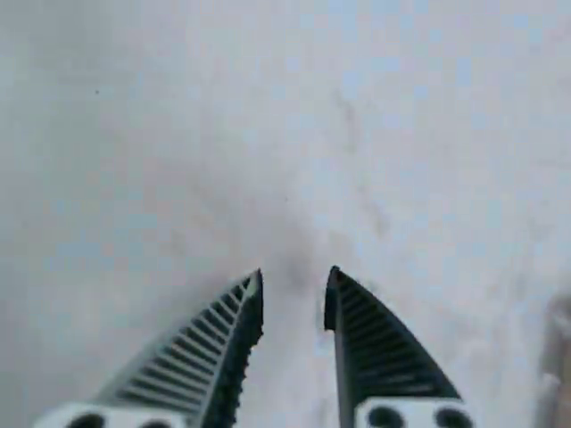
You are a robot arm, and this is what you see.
The actual distance between the surface at [179, 295] and the surface at [414, 177] is close to 9 cm.
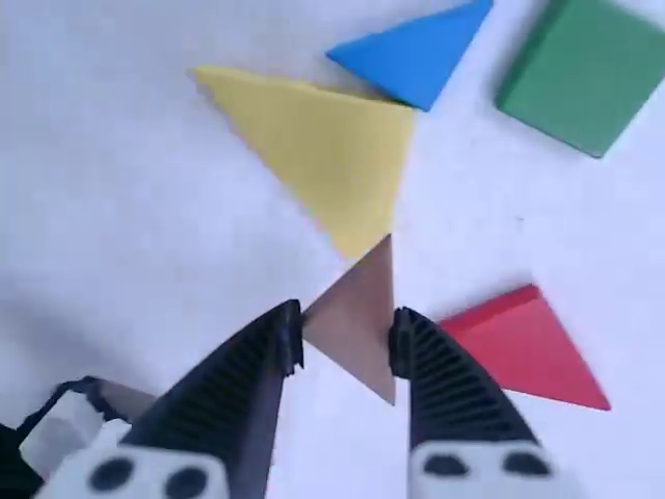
The actual distance between the surface at [559, 218] and the surface at [153, 194] is close to 14 cm.
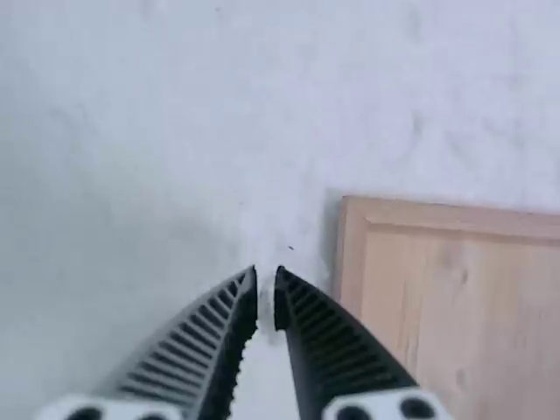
The actual distance between the surface at [260, 31] and the surface at [87, 276] is close to 12 cm.
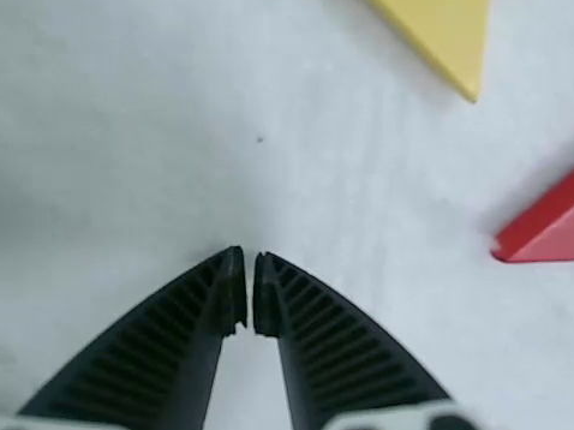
The actual distance between the surface at [220, 91] and the surface at [365, 275] is close to 5 cm.
